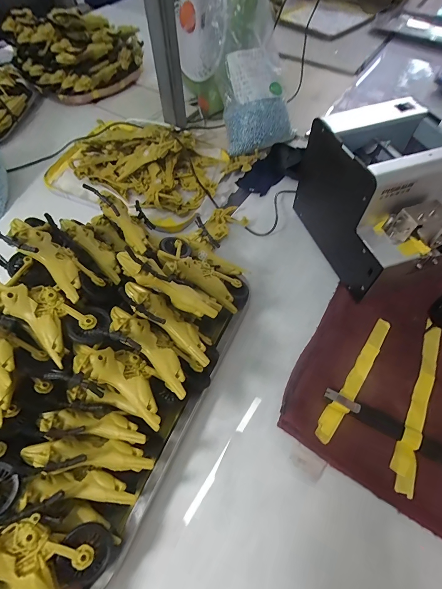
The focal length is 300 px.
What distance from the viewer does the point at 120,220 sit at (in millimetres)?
341

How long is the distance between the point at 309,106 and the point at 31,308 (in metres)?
0.65

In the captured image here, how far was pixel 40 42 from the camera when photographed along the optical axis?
56.8cm

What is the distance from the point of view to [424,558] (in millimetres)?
263

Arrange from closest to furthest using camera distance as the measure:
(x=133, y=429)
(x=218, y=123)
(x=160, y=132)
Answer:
(x=133, y=429) → (x=160, y=132) → (x=218, y=123)

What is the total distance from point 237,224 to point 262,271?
8.4cm

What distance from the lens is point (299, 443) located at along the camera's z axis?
0.997 ft

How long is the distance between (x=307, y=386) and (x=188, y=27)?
2.016 ft

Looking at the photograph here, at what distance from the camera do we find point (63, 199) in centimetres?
48.2

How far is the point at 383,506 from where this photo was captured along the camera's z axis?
0.28 meters

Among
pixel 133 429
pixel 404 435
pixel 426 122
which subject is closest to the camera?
pixel 133 429

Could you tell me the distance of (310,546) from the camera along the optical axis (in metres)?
0.27

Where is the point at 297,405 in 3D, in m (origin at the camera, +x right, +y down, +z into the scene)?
(0.079, 0.115, 0.313)

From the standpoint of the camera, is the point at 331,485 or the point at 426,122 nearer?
the point at 331,485

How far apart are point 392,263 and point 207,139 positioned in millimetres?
446

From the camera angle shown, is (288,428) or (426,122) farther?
(426,122)

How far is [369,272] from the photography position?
330 mm

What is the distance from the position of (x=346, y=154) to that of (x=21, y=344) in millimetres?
365

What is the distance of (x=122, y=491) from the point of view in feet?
0.81

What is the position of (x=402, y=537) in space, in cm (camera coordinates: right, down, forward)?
(16.2, 21.7, 27.0)

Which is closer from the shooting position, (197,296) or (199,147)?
(197,296)

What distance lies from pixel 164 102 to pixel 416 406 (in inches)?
22.46

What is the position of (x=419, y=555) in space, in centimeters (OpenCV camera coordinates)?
(17.3, 22.8, 26.4)
